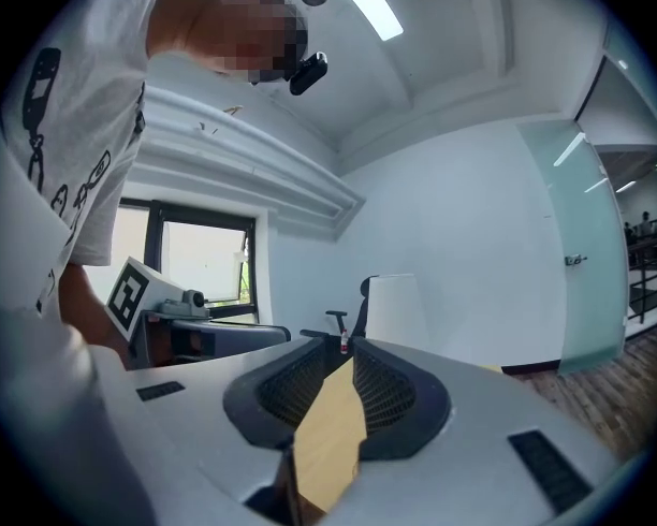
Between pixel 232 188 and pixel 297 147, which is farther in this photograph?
pixel 297 147

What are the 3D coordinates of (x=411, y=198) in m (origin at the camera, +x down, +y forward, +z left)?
(-0.681, 1.511, -0.870)

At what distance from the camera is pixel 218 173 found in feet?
3.58

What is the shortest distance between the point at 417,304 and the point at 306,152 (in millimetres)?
2156

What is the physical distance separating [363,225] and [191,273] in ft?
6.22

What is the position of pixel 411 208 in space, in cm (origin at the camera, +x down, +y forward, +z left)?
(-56.1, 151.3, -85.9)

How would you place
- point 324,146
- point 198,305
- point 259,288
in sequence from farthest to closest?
point 324,146
point 259,288
point 198,305

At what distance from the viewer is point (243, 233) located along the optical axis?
1629mm

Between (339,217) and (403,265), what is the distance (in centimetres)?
105.0

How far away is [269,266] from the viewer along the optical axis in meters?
1.39

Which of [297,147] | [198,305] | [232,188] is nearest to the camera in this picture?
[198,305]

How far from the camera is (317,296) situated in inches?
71.22

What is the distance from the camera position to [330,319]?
6.287 ft

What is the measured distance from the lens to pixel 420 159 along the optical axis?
1429 mm

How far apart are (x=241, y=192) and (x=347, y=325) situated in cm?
189.2

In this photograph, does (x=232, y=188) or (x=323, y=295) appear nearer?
(x=232, y=188)

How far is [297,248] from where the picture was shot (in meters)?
1.70

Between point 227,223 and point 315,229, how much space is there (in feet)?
3.16

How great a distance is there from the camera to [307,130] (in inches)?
74.02

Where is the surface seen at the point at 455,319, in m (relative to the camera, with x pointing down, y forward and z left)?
(0.526, 1.210, -1.158)

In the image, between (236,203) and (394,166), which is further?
(394,166)

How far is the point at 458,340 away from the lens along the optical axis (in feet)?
3.84

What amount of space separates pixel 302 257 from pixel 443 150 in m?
1.91
